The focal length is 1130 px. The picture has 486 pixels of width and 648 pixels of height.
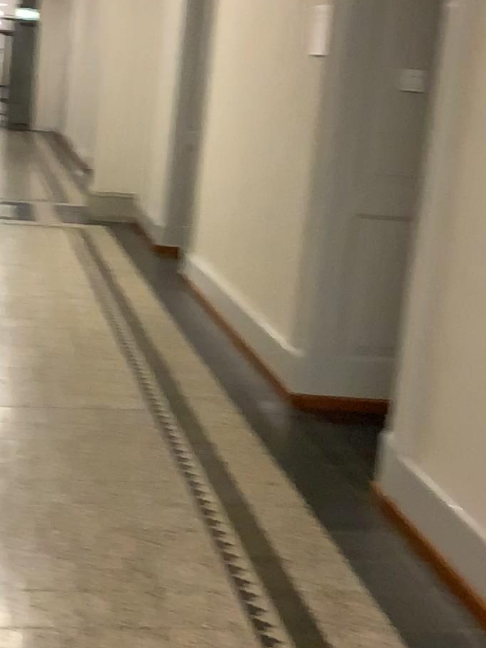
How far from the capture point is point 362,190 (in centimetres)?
479

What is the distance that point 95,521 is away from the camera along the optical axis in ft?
11.6

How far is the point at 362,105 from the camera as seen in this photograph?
186 inches

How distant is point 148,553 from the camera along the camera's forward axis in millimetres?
3350

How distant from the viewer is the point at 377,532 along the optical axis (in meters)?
3.70

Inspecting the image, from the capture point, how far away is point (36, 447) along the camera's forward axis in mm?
4094

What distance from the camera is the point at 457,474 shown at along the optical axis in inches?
143

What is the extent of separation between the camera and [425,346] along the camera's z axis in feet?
12.8
